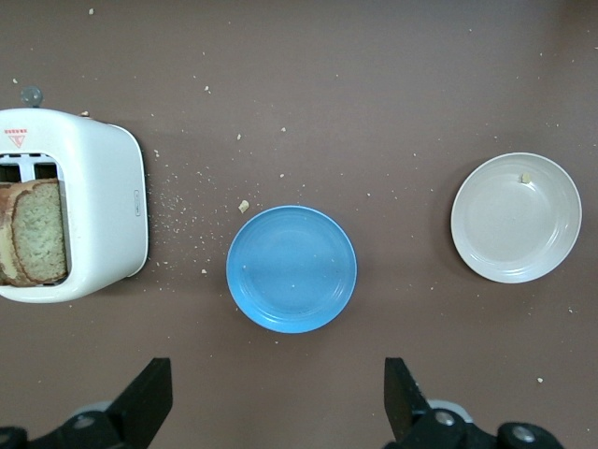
- foreground pick, the spot at (72, 222) vs the spot at (275, 256): spot at (72, 222)
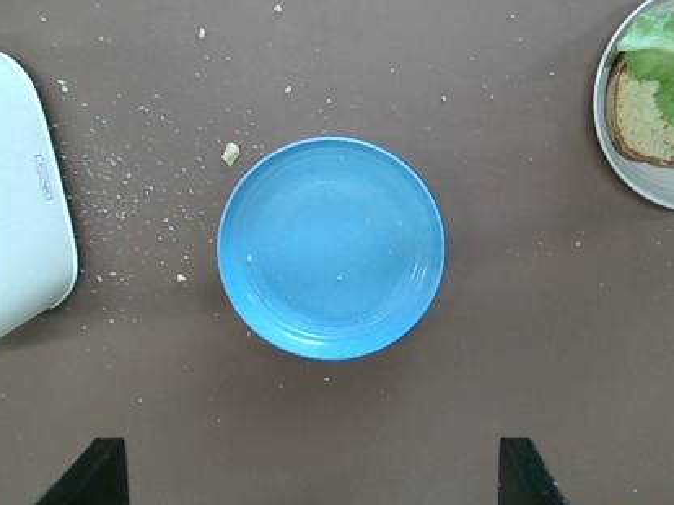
- foreground pick, the spot at (157, 357) vs the spot at (18, 243): spot at (18, 243)
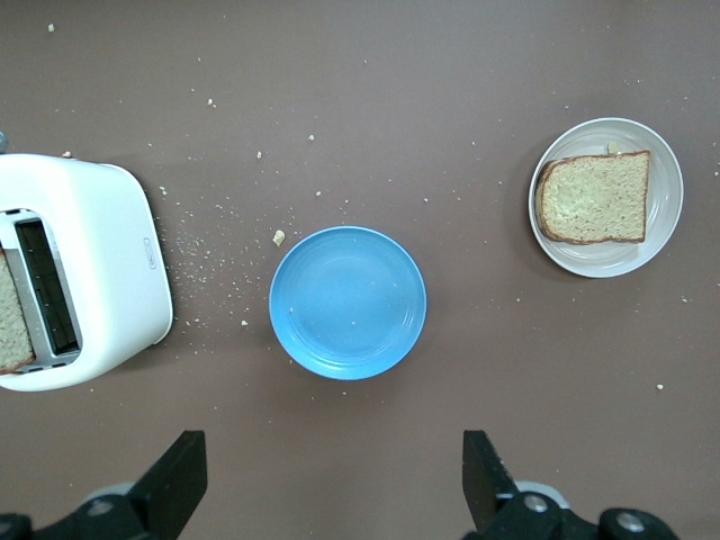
- foreground pick, the spot at (489, 164) vs the spot at (29, 206): spot at (29, 206)
